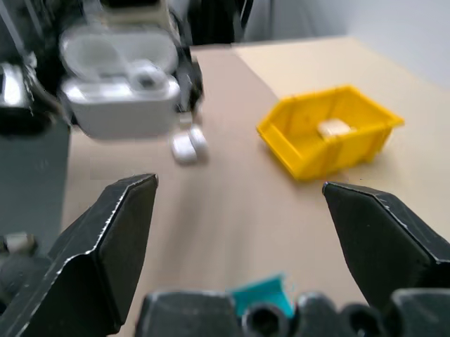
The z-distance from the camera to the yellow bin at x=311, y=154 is 35 centimetres.
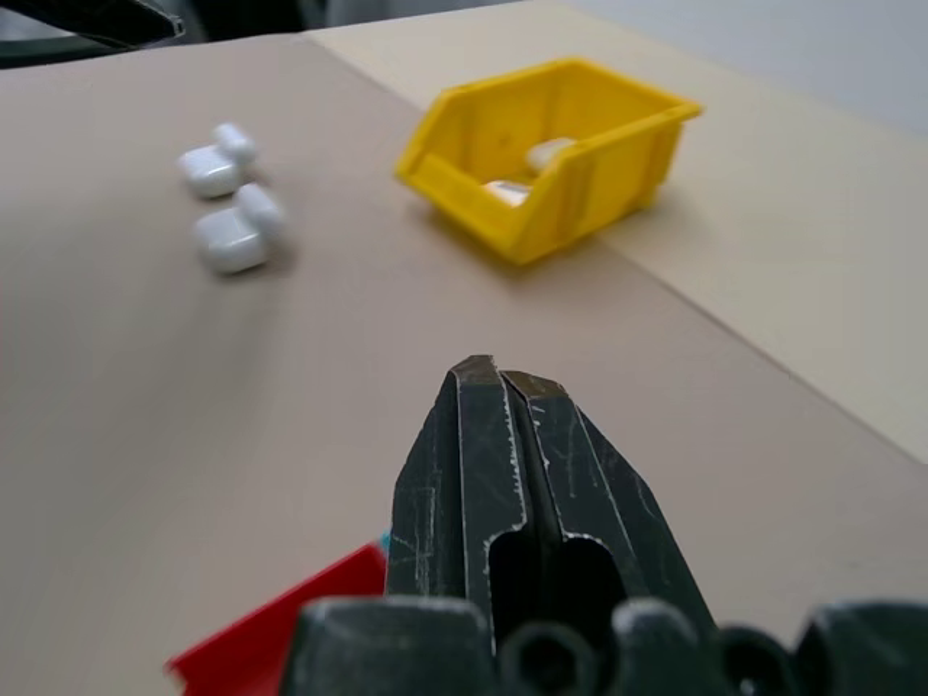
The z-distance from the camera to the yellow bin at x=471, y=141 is 40 centimetres.
